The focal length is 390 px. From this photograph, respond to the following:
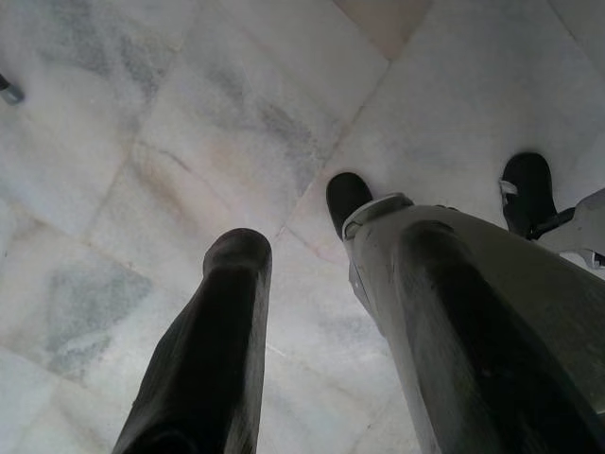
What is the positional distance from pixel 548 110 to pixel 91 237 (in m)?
0.719

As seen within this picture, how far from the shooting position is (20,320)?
643mm

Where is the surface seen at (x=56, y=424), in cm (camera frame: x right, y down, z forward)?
(-43.8, 34.7, 67.5)

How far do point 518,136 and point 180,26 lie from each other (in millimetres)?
514

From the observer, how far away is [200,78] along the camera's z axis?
22.07 inches

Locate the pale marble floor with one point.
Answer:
(142, 142)

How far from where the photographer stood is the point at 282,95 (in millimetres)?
560

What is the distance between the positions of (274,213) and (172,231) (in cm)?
16.4

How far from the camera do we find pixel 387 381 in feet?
2.070

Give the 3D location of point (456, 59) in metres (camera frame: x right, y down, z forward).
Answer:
(0.213, -0.237, 0.541)

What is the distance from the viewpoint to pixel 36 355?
0.653m

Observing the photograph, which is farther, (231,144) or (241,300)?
(231,144)

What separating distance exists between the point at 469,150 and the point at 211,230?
40.6cm

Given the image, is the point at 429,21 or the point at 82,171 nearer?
the point at 429,21

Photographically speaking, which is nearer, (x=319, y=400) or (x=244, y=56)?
(x=244, y=56)

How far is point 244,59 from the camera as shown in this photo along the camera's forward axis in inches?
21.79

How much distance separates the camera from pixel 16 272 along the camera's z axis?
0.628m

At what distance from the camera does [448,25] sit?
1.752 feet
